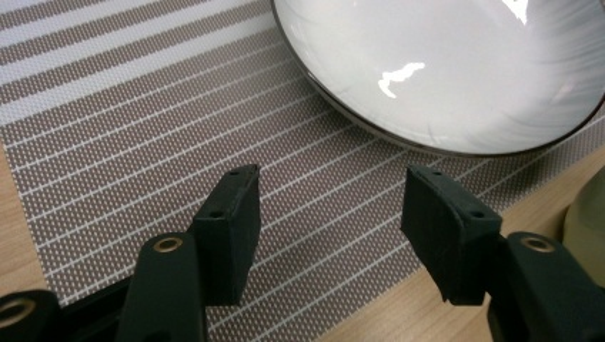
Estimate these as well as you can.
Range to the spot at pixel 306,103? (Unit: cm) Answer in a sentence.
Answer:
Along the camera's viewing axis, the spot at pixel 306,103 is 16.4 centimetres out.
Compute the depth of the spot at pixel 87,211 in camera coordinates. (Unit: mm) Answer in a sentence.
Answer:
The camera is separated from the spot at pixel 87,211 by 135 millimetres.
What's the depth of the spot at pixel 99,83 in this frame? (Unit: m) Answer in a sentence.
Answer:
From the viewpoint of this photo, the spot at pixel 99,83 is 0.157 metres away.
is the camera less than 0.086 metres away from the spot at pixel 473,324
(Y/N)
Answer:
N
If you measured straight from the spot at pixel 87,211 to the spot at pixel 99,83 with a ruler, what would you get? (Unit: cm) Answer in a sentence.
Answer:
The segment joining the spot at pixel 87,211 and the spot at pixel 99,83 has a length of 6.7 centimetres.
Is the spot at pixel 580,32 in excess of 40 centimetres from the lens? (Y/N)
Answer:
N
